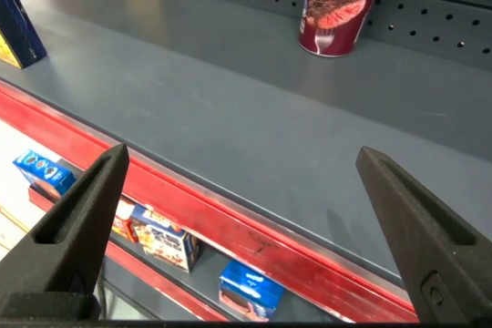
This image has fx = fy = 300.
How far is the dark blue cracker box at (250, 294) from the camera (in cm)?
46.7
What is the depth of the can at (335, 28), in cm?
34.9
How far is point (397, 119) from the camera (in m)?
0.317
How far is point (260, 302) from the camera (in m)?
0.462
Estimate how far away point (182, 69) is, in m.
0.358
